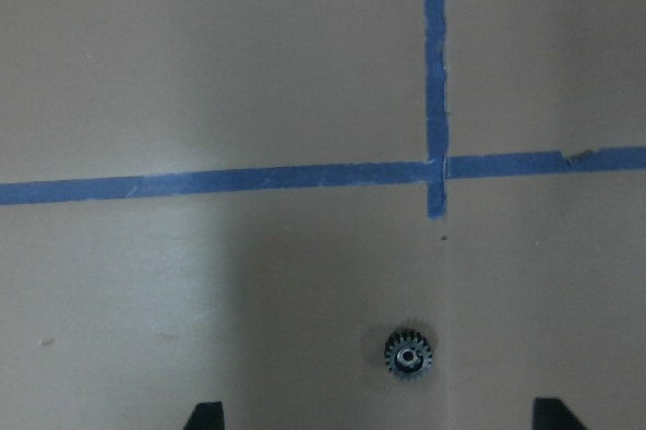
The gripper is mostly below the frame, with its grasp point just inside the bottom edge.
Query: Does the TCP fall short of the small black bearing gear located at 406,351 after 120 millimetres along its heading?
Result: no
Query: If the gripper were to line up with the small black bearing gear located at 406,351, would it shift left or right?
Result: right
